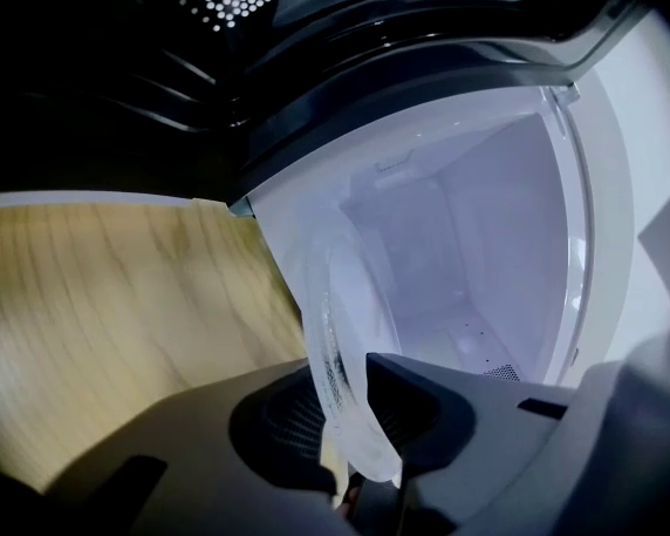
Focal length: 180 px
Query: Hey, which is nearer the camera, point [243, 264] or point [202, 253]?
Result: Point [202, 253].
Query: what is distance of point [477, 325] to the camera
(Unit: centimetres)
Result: 24.7 cm.
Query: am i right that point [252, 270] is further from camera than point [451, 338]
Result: No.
